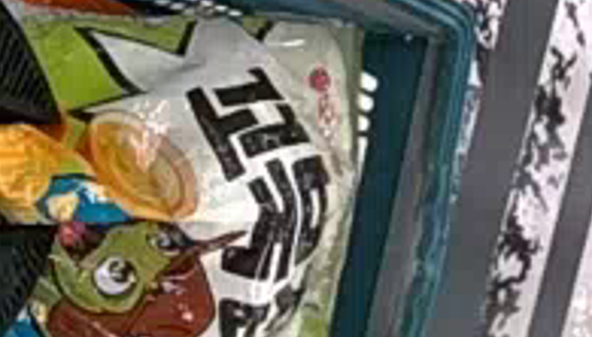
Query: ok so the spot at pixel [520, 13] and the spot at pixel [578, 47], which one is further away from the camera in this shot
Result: The spot at pixel [578, 47].
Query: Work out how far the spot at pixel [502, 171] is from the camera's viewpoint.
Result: Roughly 217 cm.
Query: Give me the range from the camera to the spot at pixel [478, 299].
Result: Roughly 222 cm.
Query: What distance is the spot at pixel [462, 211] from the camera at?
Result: Roughly 205 cm.
